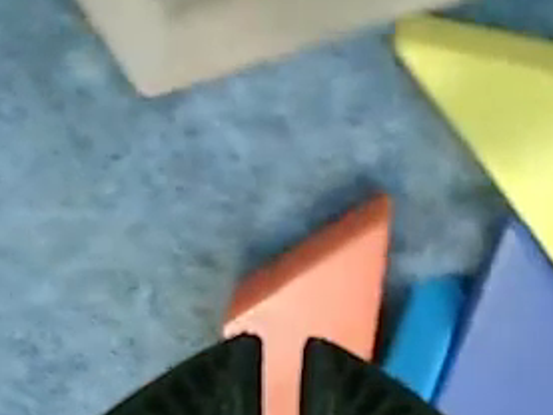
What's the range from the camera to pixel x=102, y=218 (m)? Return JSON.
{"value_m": 0.158}
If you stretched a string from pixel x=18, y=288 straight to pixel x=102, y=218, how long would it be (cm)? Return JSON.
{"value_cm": 3.1}
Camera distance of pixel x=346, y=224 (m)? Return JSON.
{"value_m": 0.140}
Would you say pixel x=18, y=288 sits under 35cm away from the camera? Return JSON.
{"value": true}
